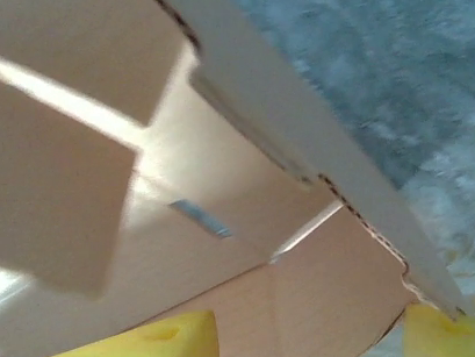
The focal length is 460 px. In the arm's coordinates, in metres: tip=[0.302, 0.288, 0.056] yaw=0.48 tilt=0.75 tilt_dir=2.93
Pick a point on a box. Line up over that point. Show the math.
Box: at (300, 240)
Going straight down, the gripper lands at: (390, 288)
Error right in the image ≈ -0.025 m
Error up in the image ≈ 0.012 m
Image right, in the arm's axes = (cos(yaw), sin(yaw)) = (cos(0.48), sin(0.48)) = (0.887, 0.462)
Image up, in the arm's axes = (-sin(yaw), cos(yaw)) = (-0.462, 0.887)
Move = error right · image right + error up · image up = -0.025 · (0.887, 0.462) + 0.012 · (-0.462, 0.887) = (-0.028, -0.001) m
Goal = tip + move = (0.302, 0.288) + (-0.028, -0.001) = (0.274, 0.287) m
Distance to move = √((-0.028)² + (-0.001)²) = 0.028 m
Lined up before the move (within 0.02 m)? 0.028 ≥ 0.02, so no
